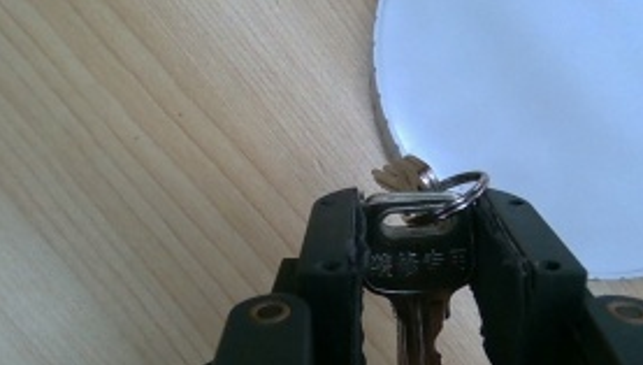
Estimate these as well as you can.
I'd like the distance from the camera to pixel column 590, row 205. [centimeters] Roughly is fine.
Somewhere near 18 cm.

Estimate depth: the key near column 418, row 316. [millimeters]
Around 98 mm.

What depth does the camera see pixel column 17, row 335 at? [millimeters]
Estimated at 191 mm.

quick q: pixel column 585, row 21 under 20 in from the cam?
yes

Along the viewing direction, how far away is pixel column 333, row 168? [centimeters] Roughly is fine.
About 20 cm.

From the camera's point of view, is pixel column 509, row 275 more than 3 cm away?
yes

